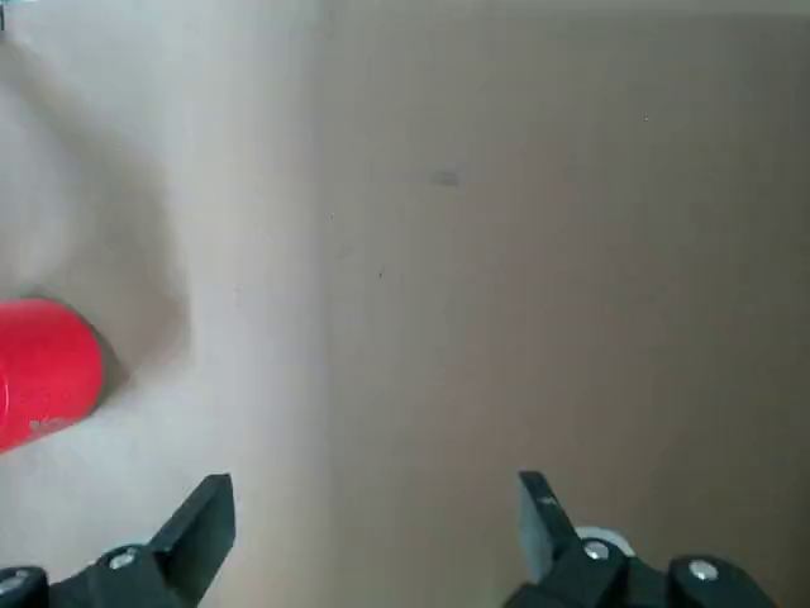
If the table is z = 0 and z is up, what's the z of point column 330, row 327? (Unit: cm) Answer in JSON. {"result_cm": 0.0}
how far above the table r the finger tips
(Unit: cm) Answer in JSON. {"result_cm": 51.0}
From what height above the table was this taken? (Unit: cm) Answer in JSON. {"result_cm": 66.2}
